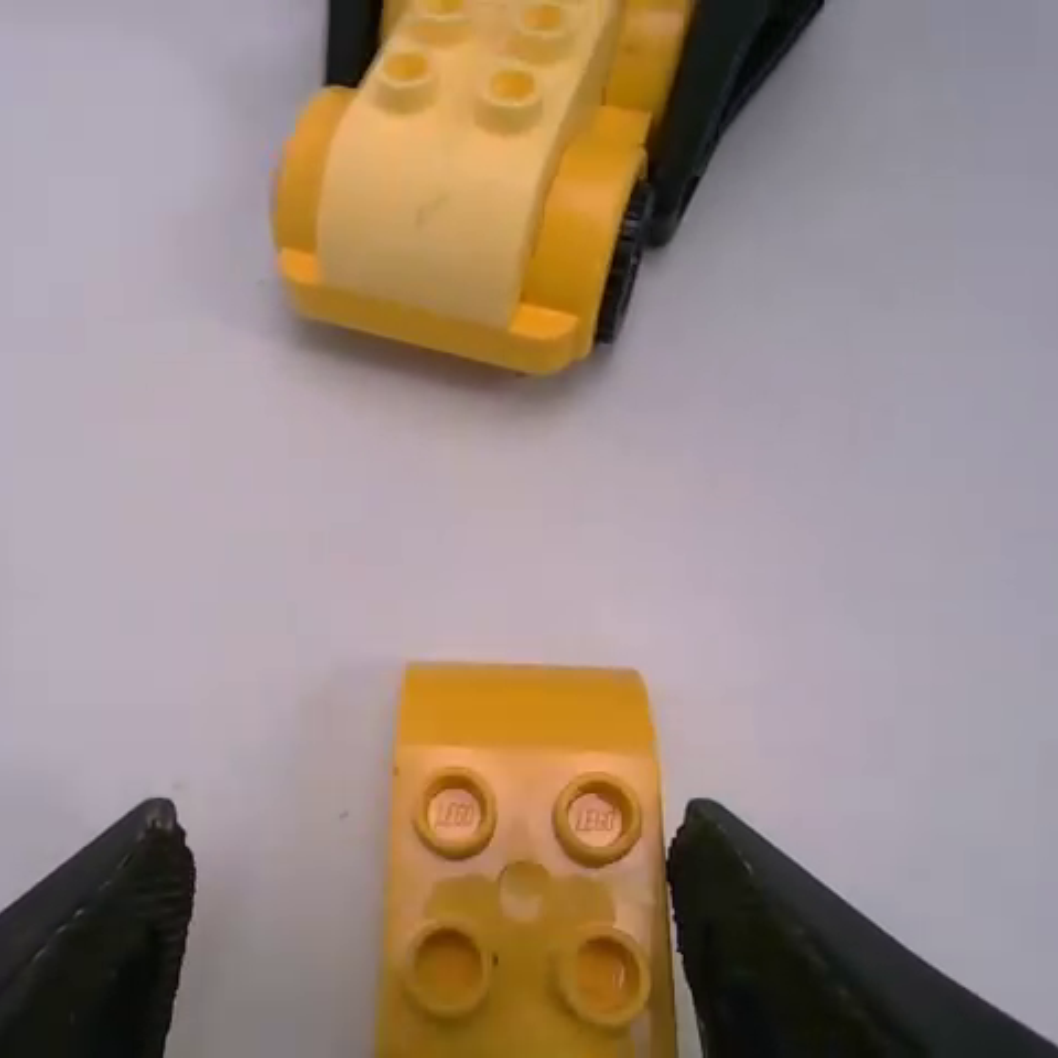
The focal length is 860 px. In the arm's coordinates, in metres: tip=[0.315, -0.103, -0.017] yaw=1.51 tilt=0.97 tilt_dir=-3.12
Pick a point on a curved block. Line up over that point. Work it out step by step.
Curved block: at (523, 889)
Going straight down, the gripper lands at: (425, 851)
Offset right in the image ≈ 0.010 m
Offset up in the image ≈ -0.003 m
Image right, in the arm's axes = (cos(yaw), sin(yaw)) = (cos(1.51), sin(1.51)) = (0.061, 0.998)
Image up, in the arm's axes = (-sin(yaw), cos(yaw)) = (-0.998, 0.061)
Move = offset right · image right + offset up · image up = 0.010 · (0.061, 0.998) + (-0.003) · (-0.998, 0.061) = (0.004, 0.010) m
Goal = tip + move = (0.315, -0.103) + (0.004, 0.010) = (0.319, -0.093) m
Distance to move = √(0.004² + 0.010²) = 0.011 m
Lined up before the move (within 0.02 m)? 0.011 < 0.02, so yes
